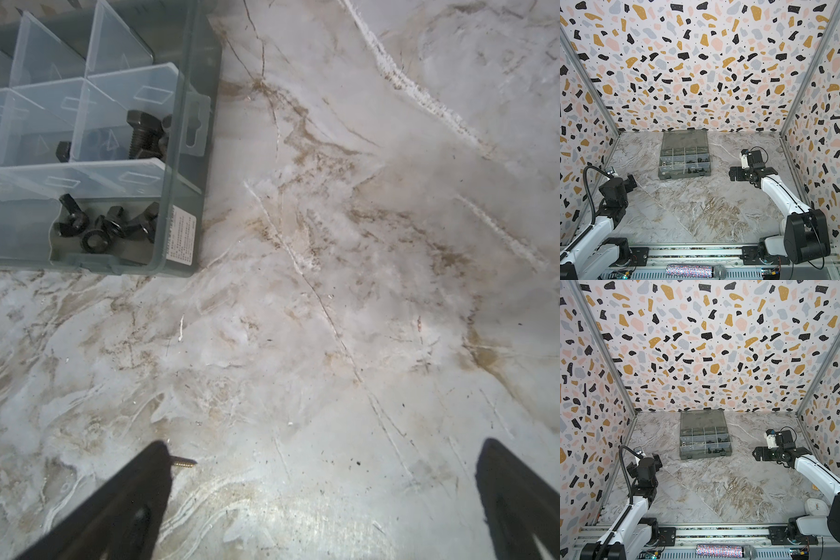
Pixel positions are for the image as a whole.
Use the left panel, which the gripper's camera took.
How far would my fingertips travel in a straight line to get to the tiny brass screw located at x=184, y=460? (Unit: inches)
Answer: 7.2
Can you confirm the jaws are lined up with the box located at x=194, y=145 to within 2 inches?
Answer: no
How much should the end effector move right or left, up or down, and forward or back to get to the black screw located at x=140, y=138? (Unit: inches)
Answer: 5.8 left, 2.6 up and 8.6 forward
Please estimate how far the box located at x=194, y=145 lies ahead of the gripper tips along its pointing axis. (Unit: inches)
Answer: 7.2
